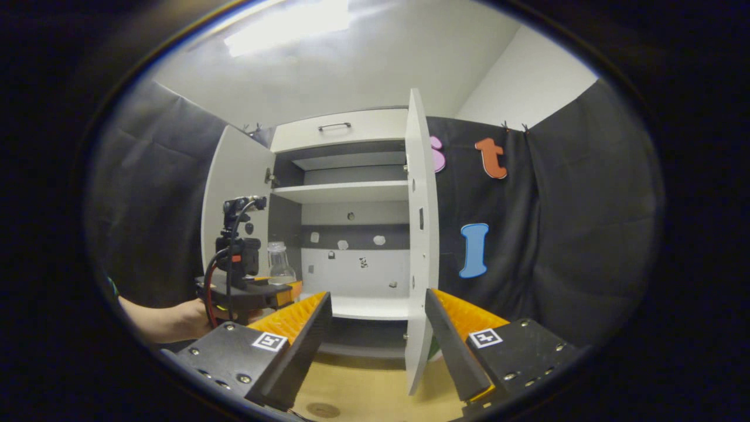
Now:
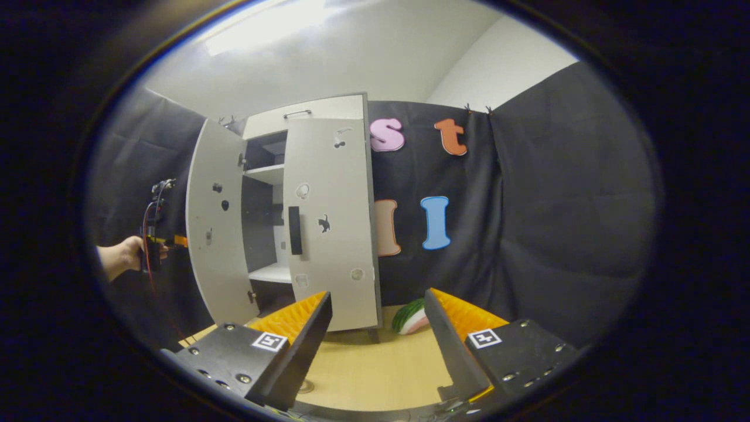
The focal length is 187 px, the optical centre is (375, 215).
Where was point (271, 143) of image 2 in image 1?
[303, 158]
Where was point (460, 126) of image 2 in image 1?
[499, 146]
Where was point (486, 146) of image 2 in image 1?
[525, 168]
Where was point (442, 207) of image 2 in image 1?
[482, 235]
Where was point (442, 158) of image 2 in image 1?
[482, 181]
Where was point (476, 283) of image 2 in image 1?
[506, 307]
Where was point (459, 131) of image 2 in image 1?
[499, 152]
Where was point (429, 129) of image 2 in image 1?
[469, 149]
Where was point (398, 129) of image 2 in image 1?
[439, 148]
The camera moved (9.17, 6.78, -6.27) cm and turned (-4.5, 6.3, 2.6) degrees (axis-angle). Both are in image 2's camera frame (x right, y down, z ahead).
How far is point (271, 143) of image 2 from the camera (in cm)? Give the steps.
Match in image 1: (303, 158)
Lens distortion: too large to triangulate
Depth ≈ 70.2 cm
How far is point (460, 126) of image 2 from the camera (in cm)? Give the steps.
Match in image 1: (499, 146)
Lens distortion: too large to triangulate
Depth ≈ 100.6 cm
